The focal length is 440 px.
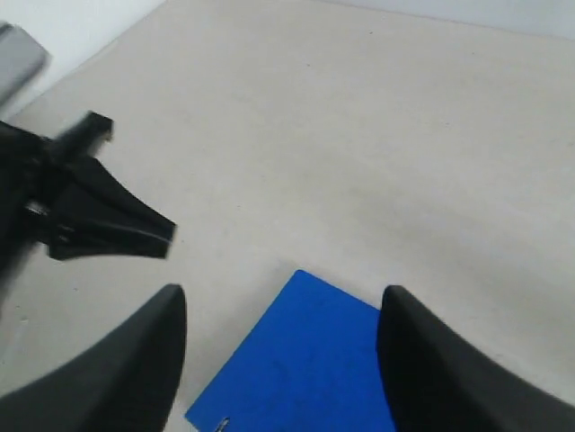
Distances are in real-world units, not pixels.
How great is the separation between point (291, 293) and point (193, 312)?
10.1 cm

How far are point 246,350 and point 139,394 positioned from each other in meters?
0.31

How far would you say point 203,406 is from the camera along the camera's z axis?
35.6 cm

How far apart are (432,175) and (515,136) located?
8.6 cm

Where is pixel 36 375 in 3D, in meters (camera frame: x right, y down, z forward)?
(-0.247, 0.177, 0.442)

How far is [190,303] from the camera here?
1.430 ft

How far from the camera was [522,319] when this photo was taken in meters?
0.32

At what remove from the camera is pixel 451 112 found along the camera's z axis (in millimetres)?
482

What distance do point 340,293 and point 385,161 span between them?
6.26 inches

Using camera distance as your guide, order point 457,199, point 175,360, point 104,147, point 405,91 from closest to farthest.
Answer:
point 175,360 → point 457,199 → point 405,91 → point 104,147

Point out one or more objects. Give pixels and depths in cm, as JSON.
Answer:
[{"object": "binder", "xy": [305, 361], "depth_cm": 35.3}]

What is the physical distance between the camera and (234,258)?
0.45 m

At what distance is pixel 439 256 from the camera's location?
378 millimetres

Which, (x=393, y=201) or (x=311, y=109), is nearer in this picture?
(x=393, y=201)

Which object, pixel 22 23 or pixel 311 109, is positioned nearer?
pixel 311 109

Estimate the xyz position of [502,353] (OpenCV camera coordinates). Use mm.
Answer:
(152, 110, 314)

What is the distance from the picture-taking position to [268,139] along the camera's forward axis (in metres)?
0.56

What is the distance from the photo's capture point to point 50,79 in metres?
0.84
